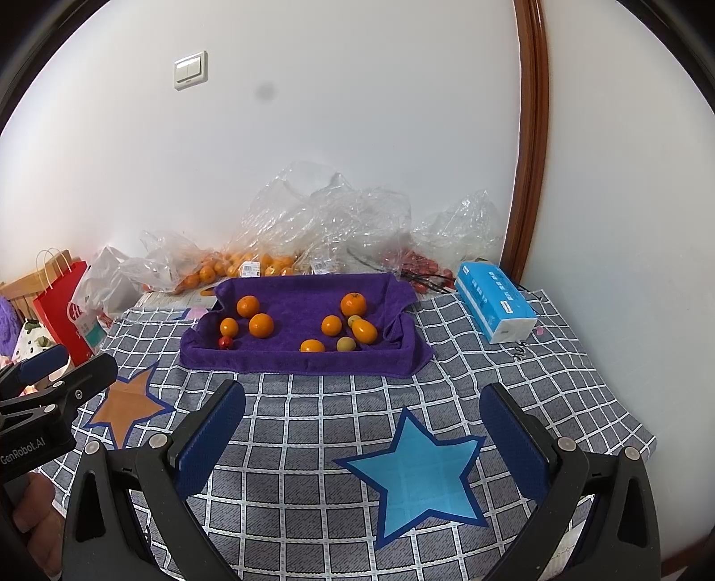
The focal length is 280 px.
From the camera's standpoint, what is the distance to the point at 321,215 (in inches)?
20.78

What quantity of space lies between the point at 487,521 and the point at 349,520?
0.14m

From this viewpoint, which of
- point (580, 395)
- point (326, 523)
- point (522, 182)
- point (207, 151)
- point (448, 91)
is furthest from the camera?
point (522, 182)

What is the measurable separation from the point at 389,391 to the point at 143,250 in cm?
76.5

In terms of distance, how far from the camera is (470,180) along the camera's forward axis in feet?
1.89

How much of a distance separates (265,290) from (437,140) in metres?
0.49

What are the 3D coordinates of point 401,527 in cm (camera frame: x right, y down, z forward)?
(3.8, 21.8, 20.3)

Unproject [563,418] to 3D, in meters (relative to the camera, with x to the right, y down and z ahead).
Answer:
(0.270, 0.154, 0.274)

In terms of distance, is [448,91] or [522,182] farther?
[522,182]

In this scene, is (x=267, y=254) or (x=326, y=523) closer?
(x=326, y=523)

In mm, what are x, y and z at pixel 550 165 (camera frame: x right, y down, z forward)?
(438, -324, 470)

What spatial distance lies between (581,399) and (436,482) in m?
0.26

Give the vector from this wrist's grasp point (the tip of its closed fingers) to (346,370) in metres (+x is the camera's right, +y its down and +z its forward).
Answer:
(-0.023, 0.053, 0.237)

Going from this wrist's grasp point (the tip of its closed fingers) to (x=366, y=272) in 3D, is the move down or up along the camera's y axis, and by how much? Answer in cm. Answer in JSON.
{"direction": "up", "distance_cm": 9.6}

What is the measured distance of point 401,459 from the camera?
0.26 metres

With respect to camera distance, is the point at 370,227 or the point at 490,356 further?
the point at 370,227

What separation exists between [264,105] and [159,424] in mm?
617

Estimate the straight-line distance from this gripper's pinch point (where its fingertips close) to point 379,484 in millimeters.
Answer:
186

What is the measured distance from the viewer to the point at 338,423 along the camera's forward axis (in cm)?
30.8

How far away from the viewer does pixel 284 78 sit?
418mm

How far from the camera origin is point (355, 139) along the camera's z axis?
51.6 centimetres

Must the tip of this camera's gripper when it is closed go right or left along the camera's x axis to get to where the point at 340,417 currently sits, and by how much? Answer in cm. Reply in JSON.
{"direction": "left", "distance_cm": 2.8}

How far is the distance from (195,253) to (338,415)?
451 millimetres

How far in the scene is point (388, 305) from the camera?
463 millimetres

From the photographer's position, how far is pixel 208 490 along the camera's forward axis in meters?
0.21

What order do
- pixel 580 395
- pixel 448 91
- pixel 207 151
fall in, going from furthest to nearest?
pixel 207 151 → pixel 448 91 → pixel 580 395

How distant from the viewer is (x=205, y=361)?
0.36 metres
